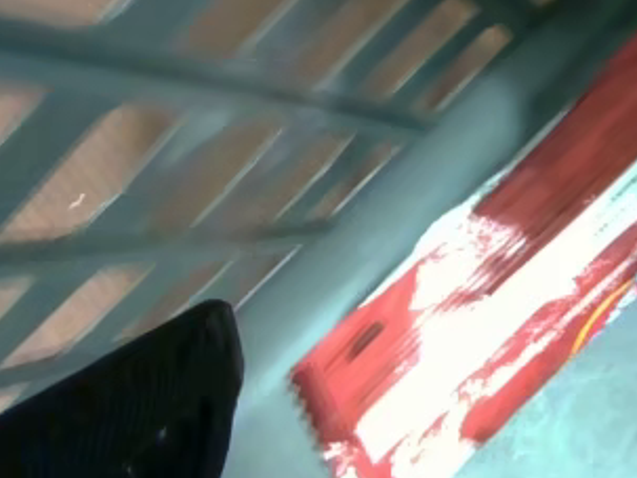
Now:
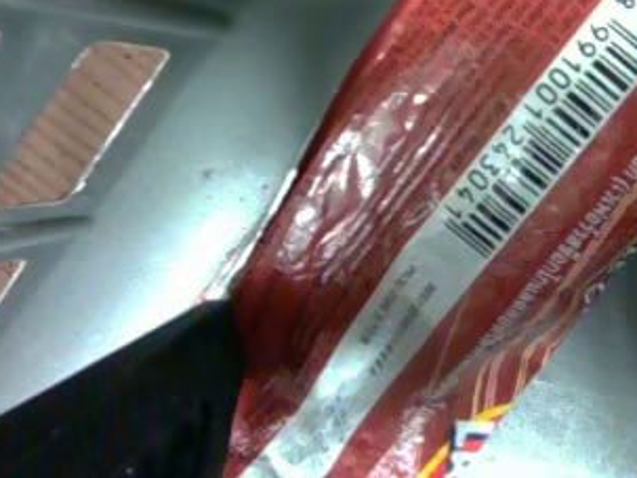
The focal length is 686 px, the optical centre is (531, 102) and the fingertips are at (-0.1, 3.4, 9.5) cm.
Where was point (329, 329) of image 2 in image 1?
[583, 197]
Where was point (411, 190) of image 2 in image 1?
out of view
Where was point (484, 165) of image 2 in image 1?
out of view
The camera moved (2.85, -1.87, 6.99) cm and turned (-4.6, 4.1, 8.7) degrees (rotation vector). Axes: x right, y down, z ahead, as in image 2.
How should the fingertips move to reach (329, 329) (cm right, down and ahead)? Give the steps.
In image 1: (583, 197)
Lens distortion: small
Without the rotation = (583, 197) rotated by (4.6, -4.1, -8.7) degrees = (543, 136)
Disparity in x = 543 - 329 = 214 px
Pixels from centre = 543 - 531 = 12 px
Depth = (focal length × move right - pixels from centre × move ahead) / disparity = (686 × 2.85 - 12 × 6.99) / 214 = (1955.1 - 83.88) / 214 = 1871.22 / 214 = 8.7 cm
Right of the camera = (x - centre x) × depth / focal length = (329 - 531) × 8.7 / 686 = -2.6 cm
Down from the camera = (y - centre y) × depth / focal length = (329 - 102) × 8.7 / 686 = 2.9 cm
Offset = (right, down, depth) - fingertips = (-2.6, 2.9, 8.7) - (-0.1, 3.4, 9.5) = (-2.5, -0.5, -0.8) cm
Between the fingers? maybe
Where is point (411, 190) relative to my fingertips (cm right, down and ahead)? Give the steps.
In image 1: out of view, so can't triangulate
Depth by eye ≈ 8.4 cm
Right of the camera = (x - centre x) × depth / focal length = (411 - 531) × 8.4 / 686 = -1.5 cm
Down from the camera = (y - centre y) × depth / focal length = (190 - 102) × 8.4 / 686 = 1.1 cm
Offset = (right, down, depth) - fingertips = (-1.5, 1.1, 8.4) - (-0.1, 3.4, 9.5) = (-1.4, -2.3, -1.1) cm
Between the fingers? no
